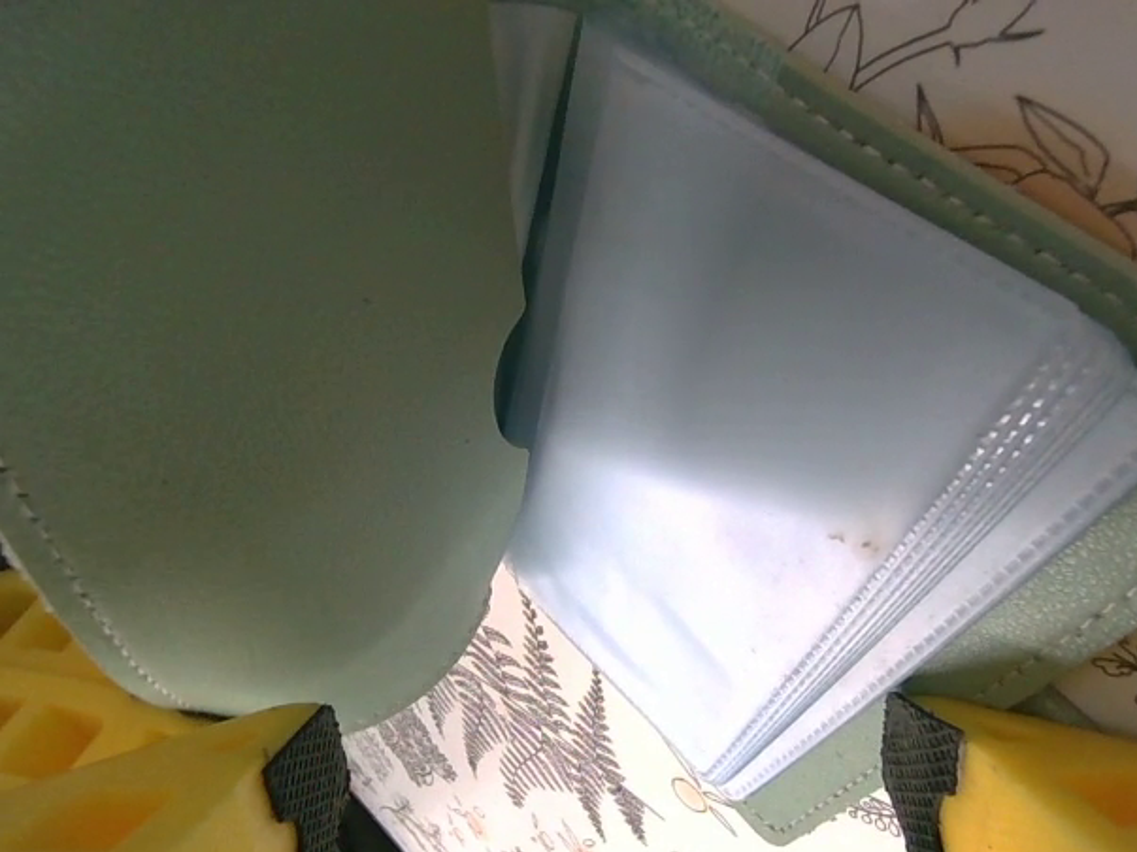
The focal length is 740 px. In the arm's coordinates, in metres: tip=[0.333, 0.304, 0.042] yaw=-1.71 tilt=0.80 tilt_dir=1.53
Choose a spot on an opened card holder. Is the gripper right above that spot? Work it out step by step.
Opened card holder: pixel (1056, 622)
Where the gripper would land: (743, 628)
Gap right in the picture ~ 0.036 m
Gap up in the picture ~ 0.022 m
Picture right, in the arm's axes = (cos(yaw), sin(yaw)) = (cos(-1.71), sin(-1.71)) = (-0.139, -0.990)
Picture up, in the arm's axes = (-sin(yaw), cos(yaw)) = (0.990, -0.139)
Move = gap right * picture right + gap up * picture up = 0.036 * (-0.139, -0.990) + 0.022 * (0.990, -0.139) = (0.017, -0.039) m
Goal = tip + move = (0.333, 0.304) + (0.017, -0.039) = (0.350, 0.265) m
Distance to move = sqrt(0.017**2 + (-0.039)**2) = 0.043 m
Lined up (within 0.02 m)? 0.043 >= 0.02, so no
